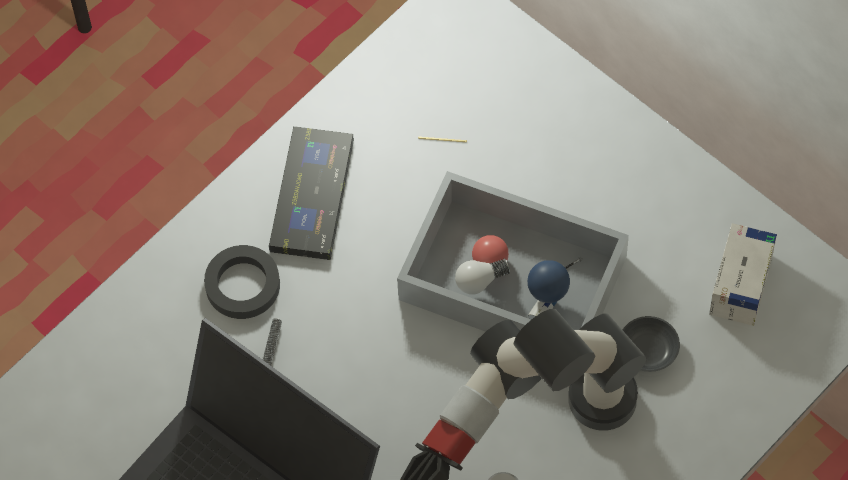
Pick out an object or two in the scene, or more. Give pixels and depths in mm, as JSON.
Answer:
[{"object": "ball", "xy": [548, 281], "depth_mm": 4101}, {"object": "bowl", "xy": [654, 341], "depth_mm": 4147}]

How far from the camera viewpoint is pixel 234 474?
4053 mm

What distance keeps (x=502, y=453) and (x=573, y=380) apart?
11.85 inches

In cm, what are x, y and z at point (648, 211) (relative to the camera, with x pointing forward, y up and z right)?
(425.4, 4.5, 35.1)

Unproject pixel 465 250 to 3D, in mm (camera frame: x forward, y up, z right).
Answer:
(4226, -16, 65)

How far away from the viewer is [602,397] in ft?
13.21

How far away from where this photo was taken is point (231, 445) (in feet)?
13.37

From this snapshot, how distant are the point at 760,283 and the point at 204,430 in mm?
868

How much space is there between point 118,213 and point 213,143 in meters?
0.23

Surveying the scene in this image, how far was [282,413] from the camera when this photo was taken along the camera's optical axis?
3.96 metres

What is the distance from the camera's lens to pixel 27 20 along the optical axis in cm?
542.7

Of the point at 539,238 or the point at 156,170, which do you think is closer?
the point at 539,238

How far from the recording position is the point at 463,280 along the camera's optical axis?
4130 mm

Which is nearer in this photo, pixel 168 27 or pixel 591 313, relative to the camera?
pixel 591 313

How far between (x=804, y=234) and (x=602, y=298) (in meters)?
0.36

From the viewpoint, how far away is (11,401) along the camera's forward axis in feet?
13.55

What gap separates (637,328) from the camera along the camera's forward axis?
415.0cm
